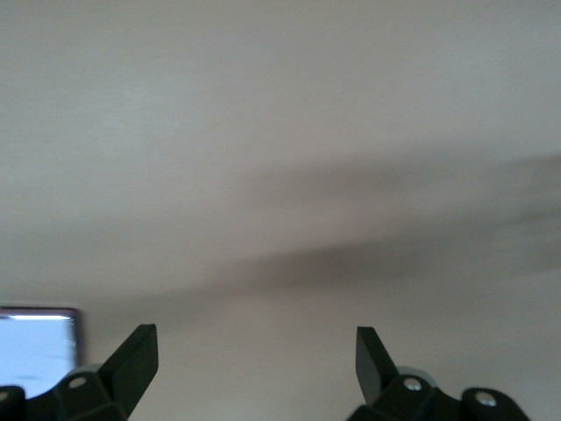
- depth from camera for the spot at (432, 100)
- 26.6 cm.
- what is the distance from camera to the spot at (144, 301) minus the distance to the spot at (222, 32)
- 4.1 cm.
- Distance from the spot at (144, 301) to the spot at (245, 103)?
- 18.9 cm.
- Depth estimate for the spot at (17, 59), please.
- 25.3 cm.
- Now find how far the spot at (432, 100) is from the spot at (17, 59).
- 31.9 cm.
